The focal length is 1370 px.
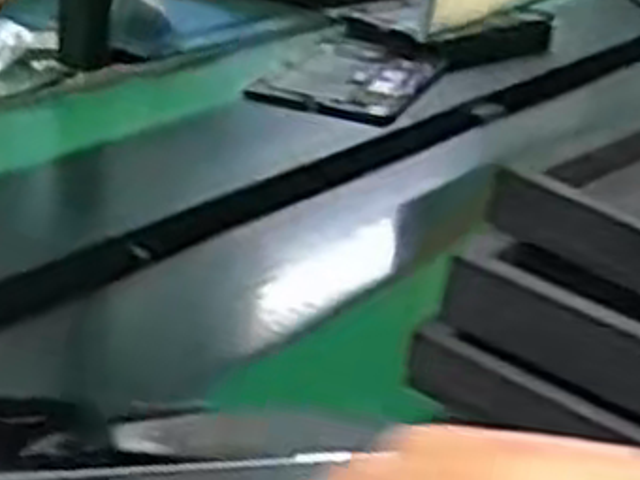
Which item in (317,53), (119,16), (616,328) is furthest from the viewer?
(119,16)

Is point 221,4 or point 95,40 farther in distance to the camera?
point 221,4

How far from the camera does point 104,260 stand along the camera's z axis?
101.6 centimetres

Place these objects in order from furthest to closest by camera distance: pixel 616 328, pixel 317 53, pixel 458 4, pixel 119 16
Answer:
1. pixel 119 16
2. pixel 317 53
3. pixel 458 4
4. pixel 616 328

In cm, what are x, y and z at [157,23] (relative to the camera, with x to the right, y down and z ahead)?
(-21.2, -28.2, 177.1)

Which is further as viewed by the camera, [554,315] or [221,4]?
[221,4]

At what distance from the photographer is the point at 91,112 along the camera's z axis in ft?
4.513

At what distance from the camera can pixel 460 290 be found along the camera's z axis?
0.722 m

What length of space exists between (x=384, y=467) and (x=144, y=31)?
1.478m

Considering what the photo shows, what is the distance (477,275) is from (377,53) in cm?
86.8

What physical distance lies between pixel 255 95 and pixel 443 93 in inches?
8.05

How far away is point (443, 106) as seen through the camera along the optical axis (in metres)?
1.416

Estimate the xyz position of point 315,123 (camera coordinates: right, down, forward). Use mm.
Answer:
(-5, -118, 1379)

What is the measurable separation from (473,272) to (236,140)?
2.306 feet

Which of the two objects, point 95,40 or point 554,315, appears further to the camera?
point 95,40

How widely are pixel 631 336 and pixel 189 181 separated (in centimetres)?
77.1

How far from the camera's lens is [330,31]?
1.600 m

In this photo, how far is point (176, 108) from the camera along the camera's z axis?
139.3 cm

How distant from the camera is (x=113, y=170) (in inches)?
55.34

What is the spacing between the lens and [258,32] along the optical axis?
1629 millimetres

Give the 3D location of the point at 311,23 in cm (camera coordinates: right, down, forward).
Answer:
(-1.0, -26.0, 163.6)

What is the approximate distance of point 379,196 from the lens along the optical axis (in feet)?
4.357

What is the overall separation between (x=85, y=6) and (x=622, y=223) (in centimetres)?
75.3
